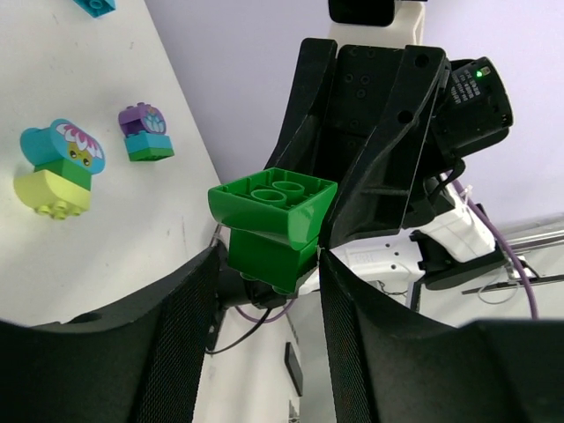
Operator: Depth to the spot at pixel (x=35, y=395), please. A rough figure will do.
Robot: 4 cm
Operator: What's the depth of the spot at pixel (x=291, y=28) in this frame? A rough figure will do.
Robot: 63 cm
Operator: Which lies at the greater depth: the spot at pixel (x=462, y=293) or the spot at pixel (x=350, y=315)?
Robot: the spot at pixel (x=462, y=293)
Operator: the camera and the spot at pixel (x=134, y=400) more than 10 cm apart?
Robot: no
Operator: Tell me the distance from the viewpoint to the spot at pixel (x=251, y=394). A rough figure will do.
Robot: 65 cm
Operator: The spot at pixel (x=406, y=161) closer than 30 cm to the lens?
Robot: yes
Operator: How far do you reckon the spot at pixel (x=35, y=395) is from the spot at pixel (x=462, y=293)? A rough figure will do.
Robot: 103 cm
